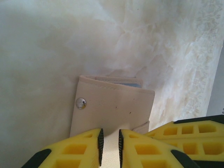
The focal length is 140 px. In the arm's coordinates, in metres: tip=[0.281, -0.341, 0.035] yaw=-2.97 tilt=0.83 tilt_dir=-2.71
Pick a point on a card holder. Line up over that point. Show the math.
Card holder: pixel (112, 105)
Going straight down, the gripper lands at: (106, 132)
Offset right in the picture ≈ 0.005 m
Offset up in the picture ≈ 0.021 m
Picture right, in the arm's axes = (cos(yaw), sin(yaw)) = (cos(-2.97), sin(-2.97)) = (-0.985, -0.171)
Picture up, in the arm's axes = (-sin(yaw), cos(yaw)) = (0.171, -0.985)
Move = offset right · picture right + offset up · picture up = 0.005 · (-0.985, -0.171) + 0.021 · (0.171, -0.985) = (-0.001, -0.022) m
New position = tip + move = (0.281, -0.341) + (-0.001, -0.022) = (0.280, -0.363) m
Length of the move = √((-0.001)² + (-0.022)²) = 0.022 m
Already lined up (within 0.02 m)? 0.022 ≥ 0.02, so no
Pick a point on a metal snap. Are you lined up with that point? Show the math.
Metal snap: pixel (81, 103)
Going straight down, the gripper lands at: (106, 132)
Offset right in the picture ≈ -0.016 m
Offset up in the picture ≈ 0.026 m
Picture right, in the arm's axes = (cos(yaw), sin(yaw)) = (cos(-2.97), sin(-2.97)) = (-0.985, -0.171)
Picture up, in the arm's axes = (-sin(yaw), cos(yaw)) = (0.171, -0.985)
Move = offset right · picture right + offset up · picture up = -0.016 · (-0.985, -0.171) + 0.026 · (0.171, -0.985) = (0.020, -0.023) m
New position = tip + move = (0.281, -0.341) + (0.020, -0.023) = (0.301, -0.364) m
Length of the move = √(0.020² + (-0.023)²) = 0.030 m
Lined up (within 0.02 m)? 0.030 ≥ 0.02, so no
